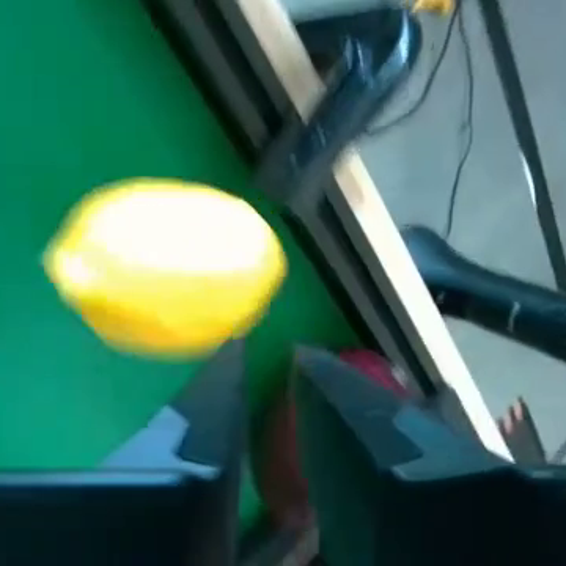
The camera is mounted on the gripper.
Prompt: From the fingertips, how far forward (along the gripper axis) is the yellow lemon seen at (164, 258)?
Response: Close to 4 centimeters.

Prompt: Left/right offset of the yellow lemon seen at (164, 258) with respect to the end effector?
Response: 3 centimeters to the left, roughly.

